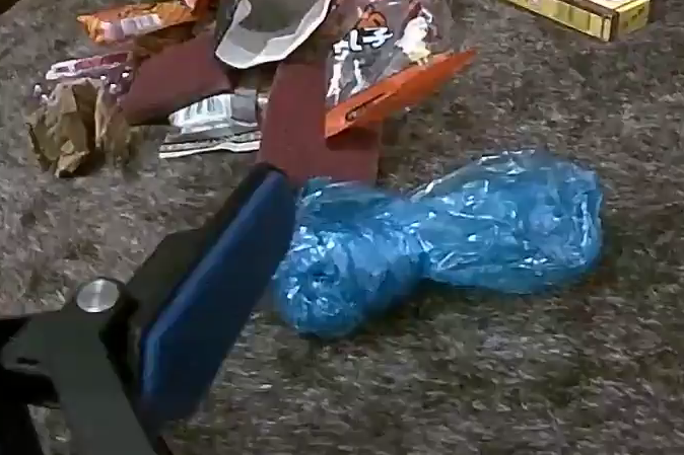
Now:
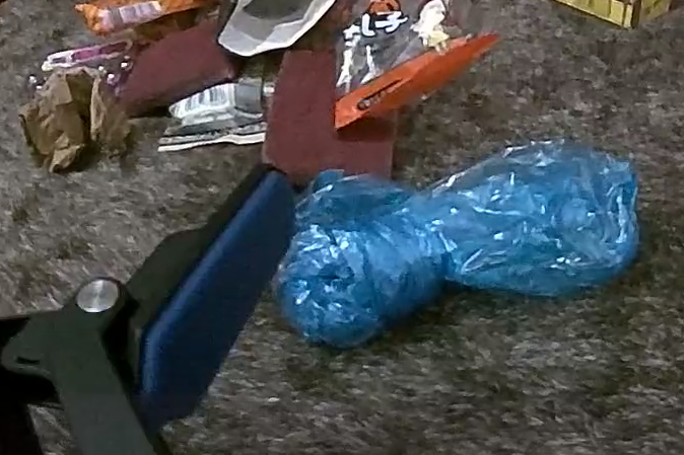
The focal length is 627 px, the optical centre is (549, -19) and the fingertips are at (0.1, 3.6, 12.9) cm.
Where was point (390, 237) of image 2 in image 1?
[372, 238]
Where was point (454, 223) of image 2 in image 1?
[431, 226]
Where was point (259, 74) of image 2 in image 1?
[254, 86]
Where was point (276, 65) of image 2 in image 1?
[270, 77]
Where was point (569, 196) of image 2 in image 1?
[537, 202]
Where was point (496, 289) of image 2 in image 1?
[469, 286]
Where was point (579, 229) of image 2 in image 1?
[546, 233]
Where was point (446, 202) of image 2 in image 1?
[424, 206]
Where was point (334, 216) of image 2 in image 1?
[321, 219]
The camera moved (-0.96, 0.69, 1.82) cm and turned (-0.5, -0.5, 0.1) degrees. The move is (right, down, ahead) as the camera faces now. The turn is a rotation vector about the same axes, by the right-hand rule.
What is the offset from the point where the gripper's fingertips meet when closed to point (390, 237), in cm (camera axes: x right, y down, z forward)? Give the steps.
In image 1: (372, 238)
Lens distortion: too large to triangulate
Estimated depth ≈ 18.6 cm
Right of the camera ≈ -5.1 cm
Down from the camera ≈ 8.3 cm
From the fingertips = (right, down, depth) − fingertips = (-5.1, 8.3, 18.6) − (0.1, 3.6, 12.9) = (-5.2, 4.7, 5.7) cm
Between the fingers? no
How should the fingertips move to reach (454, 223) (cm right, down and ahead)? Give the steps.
In image 1: (431, 226)
Lens distortion: too large to triangulate
Estimated depth ≈ 19.9 cm
Right of the camera ≈ -3.2 cm
Down from the camera ≈ 8.2 cm
From the fingertips = (right, down, depth) − fingertips = (-3.2, 8.2, 19.9) − (0.1, 3.6, 12.9) = (-3.3, 4.6, 7.0) cm
Between the fingers? no
